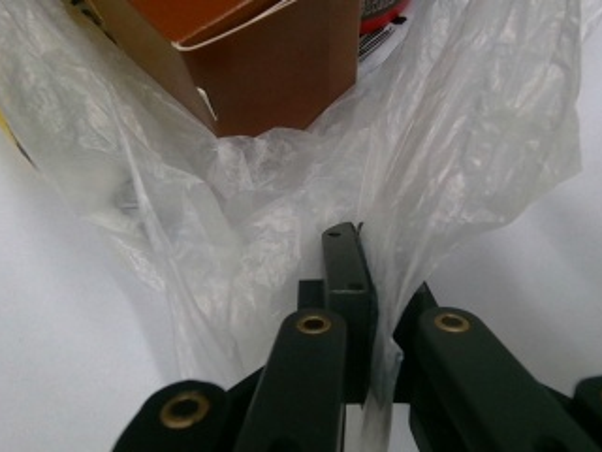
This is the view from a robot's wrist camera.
Q: What depth would a depth sensor at the camera report for pixel 241,206?
A: 0.10 meters B: 0.05 meters
A: A
Q: Quick one: depth of pixel 217,211?
A: 0.20 meters B: 0.10 meters C: 0.40 meters D: 0.05 meters
A: B
Q: Estimate depth: pixel 21,96.
A: 0.10 meters B: 0.16 meters
A: A
Q: Can you tell how far pixel 587,289 is from the camera?
A: 0.11 meters B: 0.06 meters
A: A
Q: Please report the distance between the lens and pixel 162,149.
A: 0.06 meters B: 0.10 meters
A: B
